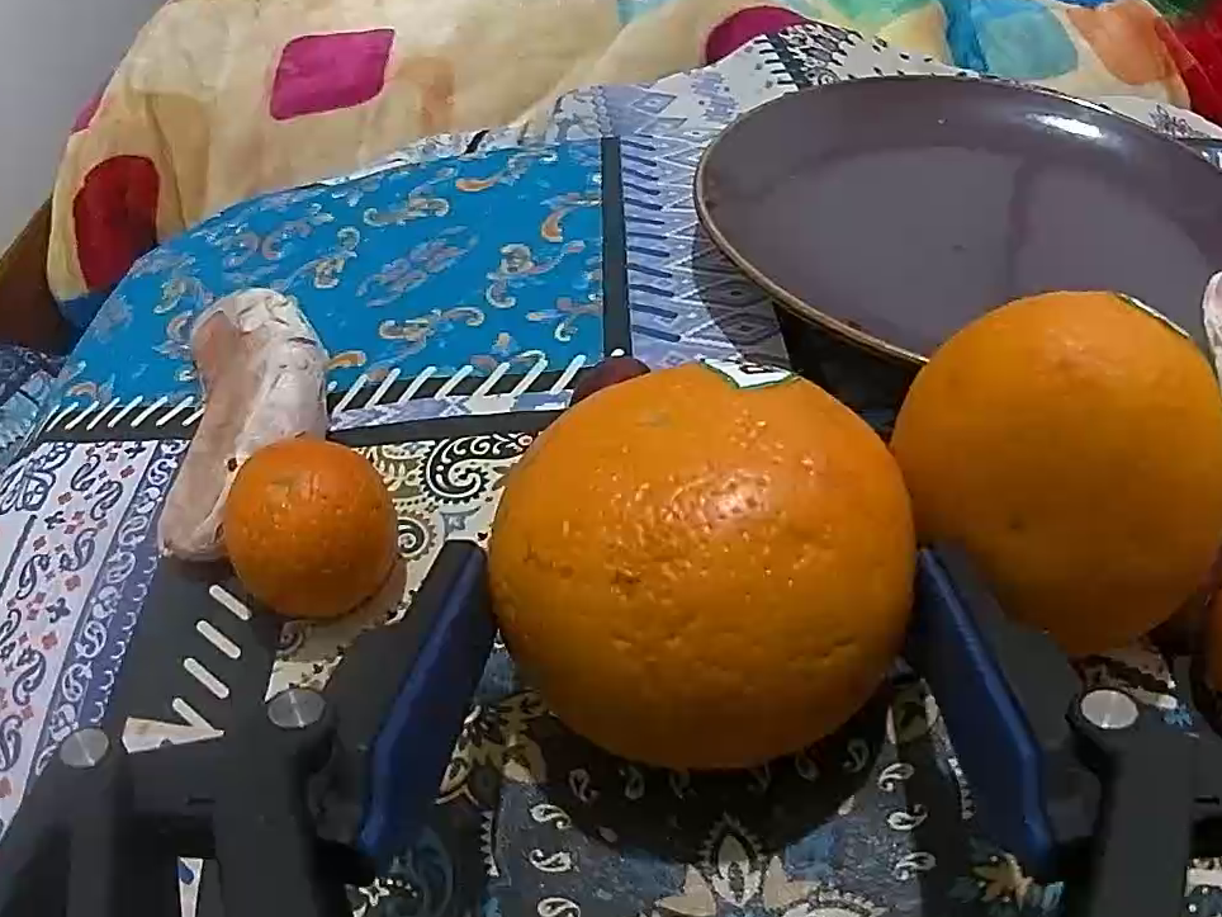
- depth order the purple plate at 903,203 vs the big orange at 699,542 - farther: The purple plate.
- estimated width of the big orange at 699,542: 2.4 inches.
